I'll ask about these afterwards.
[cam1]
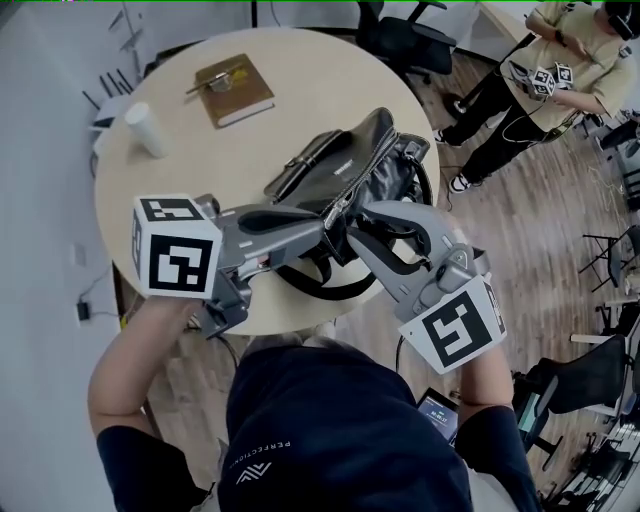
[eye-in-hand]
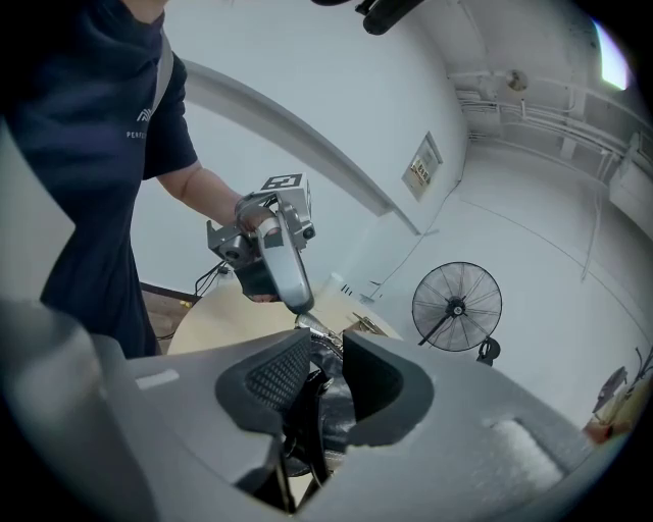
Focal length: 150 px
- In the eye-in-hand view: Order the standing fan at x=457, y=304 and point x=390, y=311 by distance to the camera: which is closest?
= standing fan at x=457, y=304
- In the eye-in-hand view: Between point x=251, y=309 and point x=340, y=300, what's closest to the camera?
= point x=251, y=309
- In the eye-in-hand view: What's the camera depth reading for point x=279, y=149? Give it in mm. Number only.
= 773
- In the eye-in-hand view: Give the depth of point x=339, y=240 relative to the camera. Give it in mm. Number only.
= 1334
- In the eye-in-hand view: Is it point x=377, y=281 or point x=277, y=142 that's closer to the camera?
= point x=277, y=142
